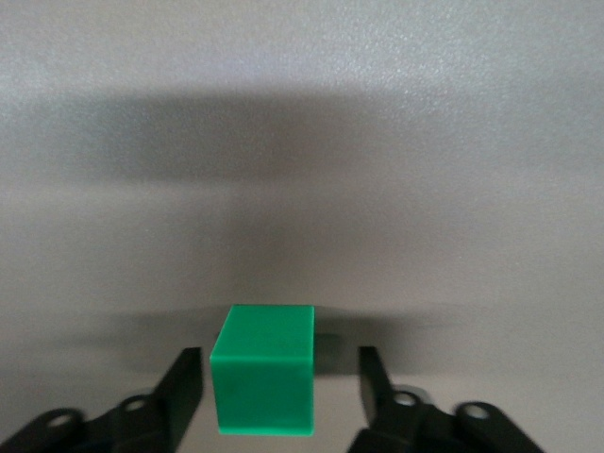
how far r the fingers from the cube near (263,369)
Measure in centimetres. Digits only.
3.9
